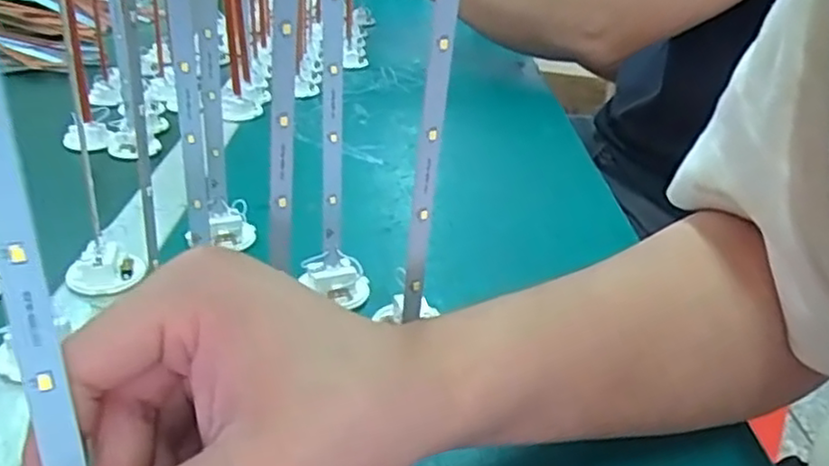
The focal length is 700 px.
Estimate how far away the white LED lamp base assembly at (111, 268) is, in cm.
37.1
